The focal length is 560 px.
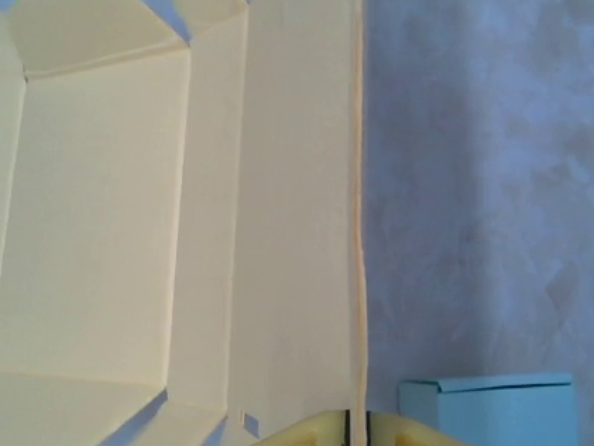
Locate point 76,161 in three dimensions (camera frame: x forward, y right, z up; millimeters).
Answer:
(224, -84, 24)

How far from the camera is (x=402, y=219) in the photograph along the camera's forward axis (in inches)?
14.49

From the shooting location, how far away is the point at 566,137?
42.8cm

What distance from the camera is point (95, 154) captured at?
22.1 centimetres

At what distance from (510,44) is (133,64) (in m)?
0.321

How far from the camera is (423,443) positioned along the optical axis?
0.076 meters

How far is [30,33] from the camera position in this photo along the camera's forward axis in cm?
23.3

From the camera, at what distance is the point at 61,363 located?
210 mm

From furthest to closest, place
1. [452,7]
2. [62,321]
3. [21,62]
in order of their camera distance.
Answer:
[452,7], [21,62], [62,321]

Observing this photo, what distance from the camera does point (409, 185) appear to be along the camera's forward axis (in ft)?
1.231

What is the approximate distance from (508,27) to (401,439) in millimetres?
430

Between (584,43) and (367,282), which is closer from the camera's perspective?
(367,282)

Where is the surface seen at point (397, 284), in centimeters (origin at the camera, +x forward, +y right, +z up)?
(35.7, 6.6, -4.0)

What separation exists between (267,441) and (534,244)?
1.197ft

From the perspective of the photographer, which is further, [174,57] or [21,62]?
[21,62]

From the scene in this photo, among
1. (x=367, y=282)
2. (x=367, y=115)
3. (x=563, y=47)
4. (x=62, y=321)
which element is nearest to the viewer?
(x=62, y=321)

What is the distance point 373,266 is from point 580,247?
180mm

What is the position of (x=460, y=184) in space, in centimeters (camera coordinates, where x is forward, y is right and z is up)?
(38.8, 11.7, 2.8)

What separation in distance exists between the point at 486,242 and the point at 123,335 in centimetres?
26.9

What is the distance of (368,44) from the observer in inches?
15.30

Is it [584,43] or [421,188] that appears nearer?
[421,188]

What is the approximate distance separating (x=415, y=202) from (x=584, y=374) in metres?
0.183

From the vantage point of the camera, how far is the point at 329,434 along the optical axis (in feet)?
0.268
